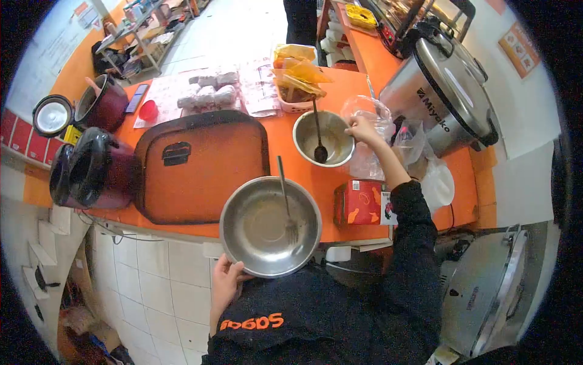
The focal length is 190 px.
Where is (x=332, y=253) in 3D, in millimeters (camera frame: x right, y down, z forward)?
(154, 213, 514)

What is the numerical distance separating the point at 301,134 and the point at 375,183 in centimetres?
24.4

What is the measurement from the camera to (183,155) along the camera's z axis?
1.379 feet

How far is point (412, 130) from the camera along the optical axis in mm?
434

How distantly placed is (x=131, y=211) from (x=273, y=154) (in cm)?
51.8

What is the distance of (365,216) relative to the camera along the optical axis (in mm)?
427

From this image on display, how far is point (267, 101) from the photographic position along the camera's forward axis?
0.601 metres

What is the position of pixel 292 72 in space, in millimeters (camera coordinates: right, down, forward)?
(33, -306, 460)

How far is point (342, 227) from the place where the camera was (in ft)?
1.656

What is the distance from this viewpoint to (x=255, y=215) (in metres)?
0.411

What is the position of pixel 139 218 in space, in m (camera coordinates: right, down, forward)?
(-0.465, 0.120, 0.475)

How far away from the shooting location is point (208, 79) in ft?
1.722

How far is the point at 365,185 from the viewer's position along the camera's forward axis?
1.454ft

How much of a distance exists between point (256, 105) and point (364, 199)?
449mm

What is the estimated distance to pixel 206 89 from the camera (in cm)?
51.8
